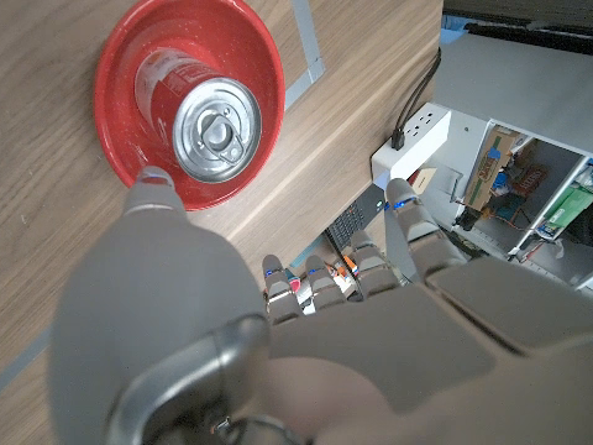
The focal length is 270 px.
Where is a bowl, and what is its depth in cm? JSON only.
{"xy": [256, 59], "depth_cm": 24.2}
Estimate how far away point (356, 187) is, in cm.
51.7
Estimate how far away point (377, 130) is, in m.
0.457
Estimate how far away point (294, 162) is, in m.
0.391
